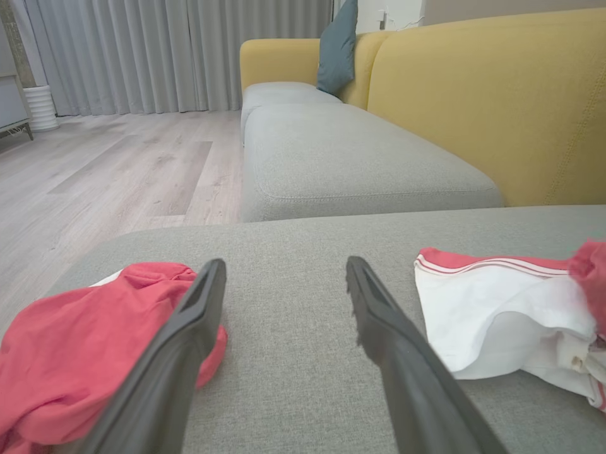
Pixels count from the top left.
### Between the point at (457, 40) and the point at (254, 289), how far is it?
A) 1564 mm
B) 2458 mm
C) 995 mm
C

### Say the depth of the point at (348, 166).
A) 1444 mm
B) 695 mm
B

### Which of these is closer to the viewer: the point at (524, 26) or the point at (255, 231)?
A) the point at (524, 26)
B) the point at (255, 231)
B

### camera to the point at (457, 40) longer than camera to the point at (201, 38)?
A) Yes
B) No
B

### Between the point at (103, 113) and the point at (254, 289), what's closest to the camera?
A) the point at (103, 113)
B) the point at (254, 289)
B

### How far apart are the point at (103, 113) and the point at (255, 231) in real space, point to point?
A) 1949 mm
B) 993 mm
C) 3826 mm
D) 7510 mm
C

